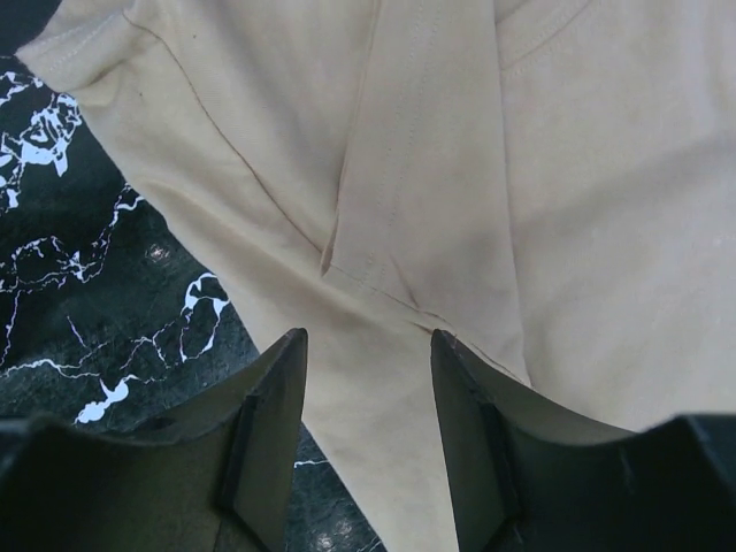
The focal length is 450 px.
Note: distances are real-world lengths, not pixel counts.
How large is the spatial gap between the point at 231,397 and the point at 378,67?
14.2cm

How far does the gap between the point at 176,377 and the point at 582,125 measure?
20.3cm

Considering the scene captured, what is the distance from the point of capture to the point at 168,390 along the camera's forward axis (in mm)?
201

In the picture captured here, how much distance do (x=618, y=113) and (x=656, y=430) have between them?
7.05 inches

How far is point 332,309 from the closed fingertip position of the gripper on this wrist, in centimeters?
4.6

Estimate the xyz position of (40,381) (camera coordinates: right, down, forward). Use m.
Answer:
(-0.150, 0.045, 0.201)

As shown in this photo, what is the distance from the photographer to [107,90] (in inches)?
6.74

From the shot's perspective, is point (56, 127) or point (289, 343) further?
point (56, 127)

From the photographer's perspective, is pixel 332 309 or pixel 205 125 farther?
pixel 332 309

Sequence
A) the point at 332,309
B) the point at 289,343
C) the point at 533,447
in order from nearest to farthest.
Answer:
the point at 533,447 → the point at 289,343 → the point at 332,309

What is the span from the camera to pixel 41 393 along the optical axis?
20.2 centimetres

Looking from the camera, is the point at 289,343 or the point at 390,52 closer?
the point at 289,343

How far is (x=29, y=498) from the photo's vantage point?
0.116 feet

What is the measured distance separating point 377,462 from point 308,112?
15.5 cm

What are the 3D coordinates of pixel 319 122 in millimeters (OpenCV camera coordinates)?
(-22, -64, 182)

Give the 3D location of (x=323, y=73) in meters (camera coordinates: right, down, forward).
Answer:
(-0.020, -0.083, 0.180)

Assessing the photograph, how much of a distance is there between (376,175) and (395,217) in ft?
0.061

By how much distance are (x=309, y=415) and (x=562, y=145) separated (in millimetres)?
157

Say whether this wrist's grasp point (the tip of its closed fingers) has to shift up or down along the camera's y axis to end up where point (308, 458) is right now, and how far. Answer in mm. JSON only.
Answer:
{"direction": "down", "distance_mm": 62}

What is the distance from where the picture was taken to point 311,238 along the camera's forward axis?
0.187 meters

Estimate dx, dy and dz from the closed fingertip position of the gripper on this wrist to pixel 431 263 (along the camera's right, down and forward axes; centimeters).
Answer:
(2.6, -2.6, 3.7)

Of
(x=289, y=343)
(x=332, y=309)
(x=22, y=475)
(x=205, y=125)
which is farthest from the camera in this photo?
(x=332, y=309)

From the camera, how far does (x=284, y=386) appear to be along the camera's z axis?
0.374ft

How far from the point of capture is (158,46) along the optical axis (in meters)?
0.158

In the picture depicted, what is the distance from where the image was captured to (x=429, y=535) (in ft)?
0.687

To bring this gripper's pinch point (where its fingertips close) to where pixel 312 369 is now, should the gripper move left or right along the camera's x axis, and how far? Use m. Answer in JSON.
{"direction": "left", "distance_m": 0.025}

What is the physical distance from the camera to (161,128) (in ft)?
0.565
